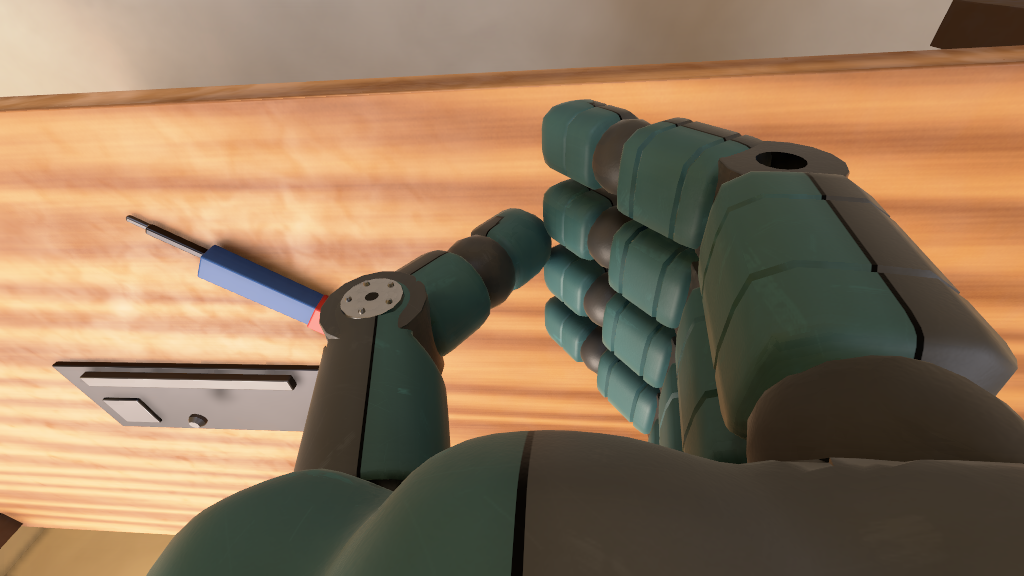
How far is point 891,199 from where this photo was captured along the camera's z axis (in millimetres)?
294

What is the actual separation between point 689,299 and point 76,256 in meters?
0.533

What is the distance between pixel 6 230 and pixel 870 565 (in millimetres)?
593

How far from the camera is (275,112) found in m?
0.284

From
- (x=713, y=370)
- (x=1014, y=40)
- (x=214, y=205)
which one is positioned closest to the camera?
(x=713, y=370)

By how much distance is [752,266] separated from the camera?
0.204 feet

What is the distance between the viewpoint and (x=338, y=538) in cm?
4.4

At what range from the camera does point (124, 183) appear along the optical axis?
329 millimetres

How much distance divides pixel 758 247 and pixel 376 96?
0.274 m

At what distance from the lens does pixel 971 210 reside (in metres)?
0.295

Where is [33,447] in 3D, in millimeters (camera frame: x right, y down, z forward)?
(-758, 253, 647)

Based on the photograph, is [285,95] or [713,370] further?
[285,95]

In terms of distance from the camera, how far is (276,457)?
0.613m

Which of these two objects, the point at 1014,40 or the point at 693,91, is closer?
the point at 693,91

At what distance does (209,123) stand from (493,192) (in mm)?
208

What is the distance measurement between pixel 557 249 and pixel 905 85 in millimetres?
256

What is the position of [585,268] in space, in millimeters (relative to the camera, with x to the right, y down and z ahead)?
(29, -8, 159)

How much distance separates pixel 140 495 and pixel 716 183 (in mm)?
1053

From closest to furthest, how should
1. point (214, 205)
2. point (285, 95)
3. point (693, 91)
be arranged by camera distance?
1. point (693, 91)
2. point (285, 95)
3. point (214, 205)

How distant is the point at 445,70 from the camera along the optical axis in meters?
0.974

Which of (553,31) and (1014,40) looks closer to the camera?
(1014,40)

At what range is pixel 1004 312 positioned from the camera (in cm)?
35.1

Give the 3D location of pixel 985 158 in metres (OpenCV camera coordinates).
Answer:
(0.315, -0.086, 0.271)
